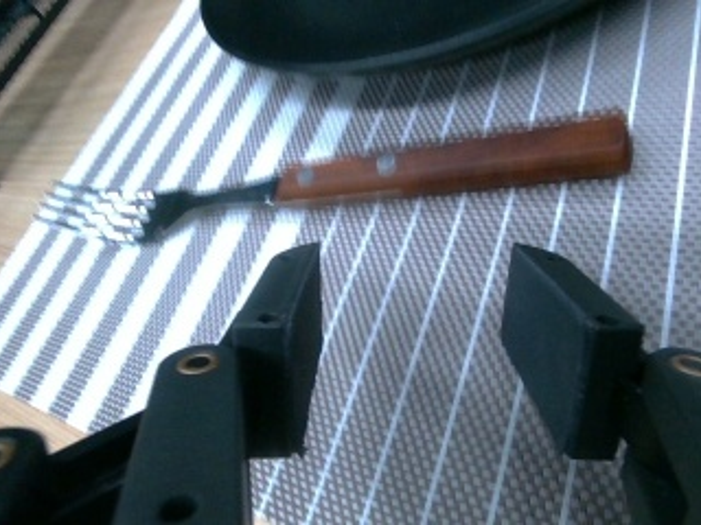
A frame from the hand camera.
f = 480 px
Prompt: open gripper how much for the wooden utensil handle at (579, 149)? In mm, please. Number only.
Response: 13

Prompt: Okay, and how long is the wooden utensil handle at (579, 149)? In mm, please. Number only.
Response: 99

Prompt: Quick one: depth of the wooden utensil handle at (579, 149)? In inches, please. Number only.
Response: 4.5

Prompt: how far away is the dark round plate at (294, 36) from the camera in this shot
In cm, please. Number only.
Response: 18.5

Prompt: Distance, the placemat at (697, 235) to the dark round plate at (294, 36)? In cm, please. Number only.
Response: 15.3

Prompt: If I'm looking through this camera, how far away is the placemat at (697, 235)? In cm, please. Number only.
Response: 10.4

